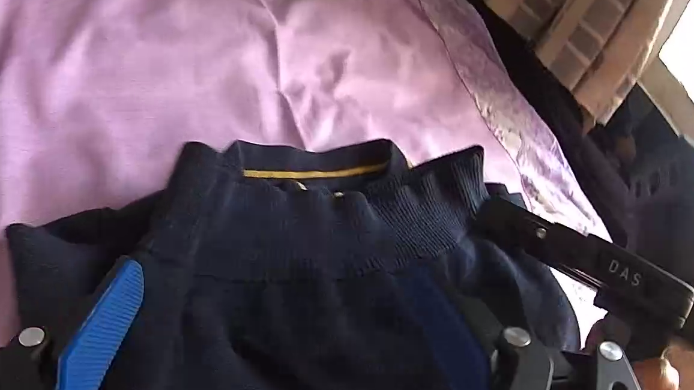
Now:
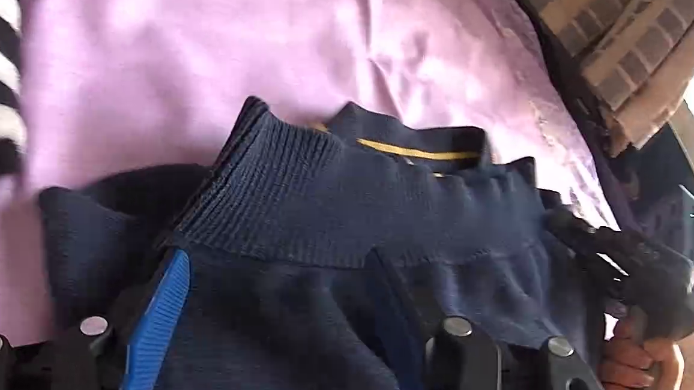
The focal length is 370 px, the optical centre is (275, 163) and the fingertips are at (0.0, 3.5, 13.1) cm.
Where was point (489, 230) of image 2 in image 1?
[405, 238]
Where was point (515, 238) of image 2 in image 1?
[435, 243]
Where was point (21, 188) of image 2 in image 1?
out of view
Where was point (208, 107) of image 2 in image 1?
[126, 164]
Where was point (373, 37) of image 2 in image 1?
[281, 71]
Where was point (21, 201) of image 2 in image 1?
out of view
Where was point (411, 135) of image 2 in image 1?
[310, 159]
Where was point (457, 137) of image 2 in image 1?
[363, 153]
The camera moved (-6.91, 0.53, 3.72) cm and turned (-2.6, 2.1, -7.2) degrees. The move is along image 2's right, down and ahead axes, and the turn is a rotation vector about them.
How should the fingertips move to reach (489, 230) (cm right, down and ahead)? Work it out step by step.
In image 1: (405, 238)
Lens distortion: too large to triangulate
Estimated depth ≈ 18.5 cm
Right of the camera ≈ 12.4 cm
Down from the camera ≈ 3.8 cm
Offset = (right, down, depth) − fingertips = (12.4, 3.8, 18.5) − (0.0, 3.5, 13.1) = (12.4, 0.3, 5.4) cm
Between the fingers? no
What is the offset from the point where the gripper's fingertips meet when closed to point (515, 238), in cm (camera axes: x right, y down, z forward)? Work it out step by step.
In image 1: (435, 243)
Lens distortion: too large to triangulate
Estimated depth ≈ 19.3 cm
Right of the camera ≈ 15.1 cm
Down from the camera ≈ 4.7 cm
Offset = (right, down, depth) − fingertips = (15.1, 4.7, 19.3) − (0.0, 3.5, 13.1) = (15.1, 1.2, 6.2) cm
Between the fingers? no
